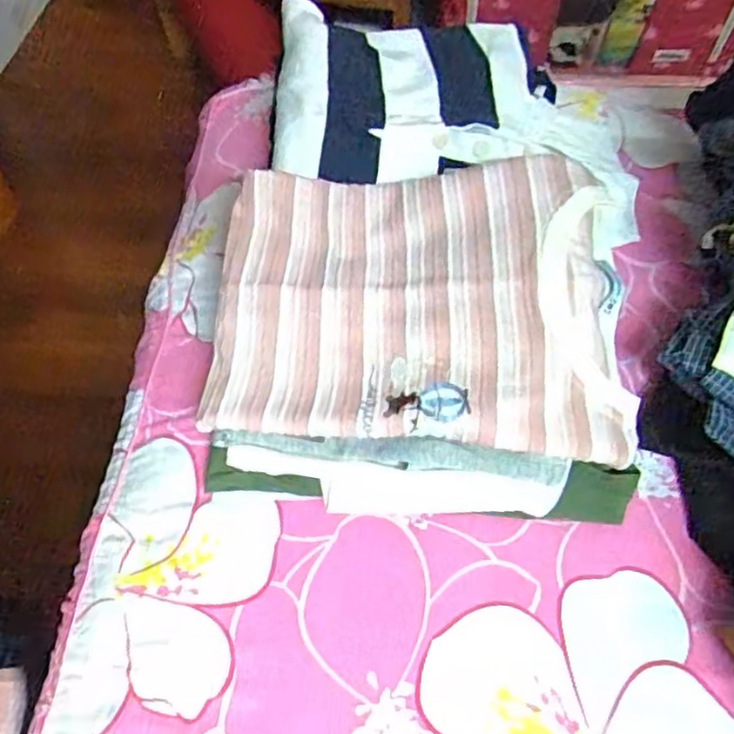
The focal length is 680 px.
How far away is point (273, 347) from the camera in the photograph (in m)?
0.528

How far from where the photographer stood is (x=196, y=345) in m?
0.624

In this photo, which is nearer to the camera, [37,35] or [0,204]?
[0,204]

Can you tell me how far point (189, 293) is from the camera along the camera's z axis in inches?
25.37

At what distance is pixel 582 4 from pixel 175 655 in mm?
1146

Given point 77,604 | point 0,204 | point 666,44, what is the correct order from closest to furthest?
point 77,604
point 666,44
point 0,204

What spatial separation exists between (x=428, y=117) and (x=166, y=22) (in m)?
1.187

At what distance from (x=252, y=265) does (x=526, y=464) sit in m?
0.272

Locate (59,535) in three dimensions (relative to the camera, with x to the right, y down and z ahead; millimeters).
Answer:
(-503, 276, 1105)

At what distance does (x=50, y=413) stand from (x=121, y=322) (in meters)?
0.256

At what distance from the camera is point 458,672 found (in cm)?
47.5

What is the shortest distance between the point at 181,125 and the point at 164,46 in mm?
187

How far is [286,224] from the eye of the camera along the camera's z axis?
1.877 ft

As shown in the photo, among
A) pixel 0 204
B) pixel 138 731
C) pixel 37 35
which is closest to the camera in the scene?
pixel 138 731

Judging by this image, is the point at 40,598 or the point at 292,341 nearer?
the point at 292,341

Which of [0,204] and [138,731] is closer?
[138,731]

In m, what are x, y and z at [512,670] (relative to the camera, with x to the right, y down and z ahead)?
(0.103, 0.214, 0.476)

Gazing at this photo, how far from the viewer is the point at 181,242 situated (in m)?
0.683

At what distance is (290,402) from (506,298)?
0.184 m

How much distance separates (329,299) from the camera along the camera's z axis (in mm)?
542

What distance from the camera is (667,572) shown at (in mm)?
504

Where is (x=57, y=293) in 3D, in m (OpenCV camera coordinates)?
(-0.626, -0.148, 1.368)

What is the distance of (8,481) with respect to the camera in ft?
3.649
